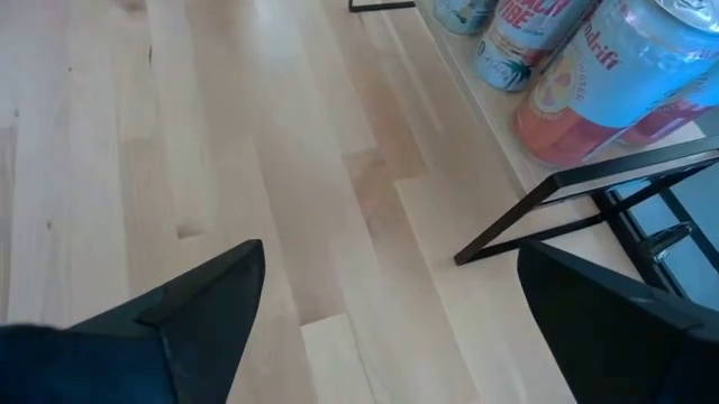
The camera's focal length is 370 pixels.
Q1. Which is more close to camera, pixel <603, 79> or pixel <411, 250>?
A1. pixel <603, 79>

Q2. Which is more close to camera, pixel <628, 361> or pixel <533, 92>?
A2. pixel <628, 361>

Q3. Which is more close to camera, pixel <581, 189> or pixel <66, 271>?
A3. pixel <581, 189>

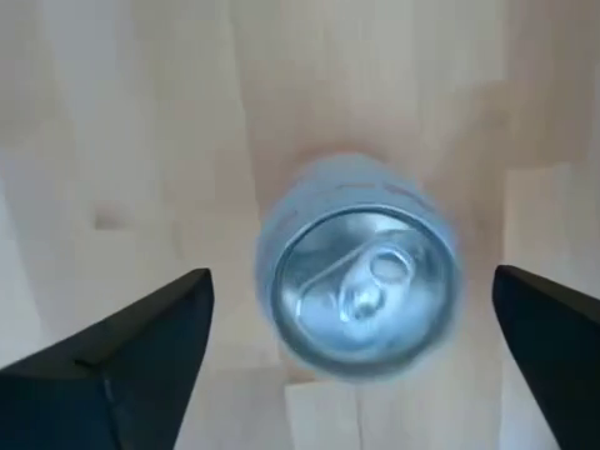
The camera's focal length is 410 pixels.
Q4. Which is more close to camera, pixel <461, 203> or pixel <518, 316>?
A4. pixel <518, 316>

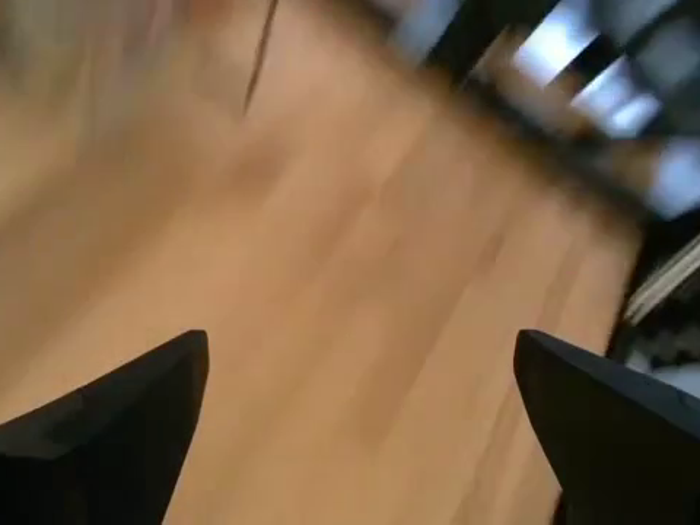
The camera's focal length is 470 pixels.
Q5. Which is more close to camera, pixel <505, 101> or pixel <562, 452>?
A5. pixel <562, 452>

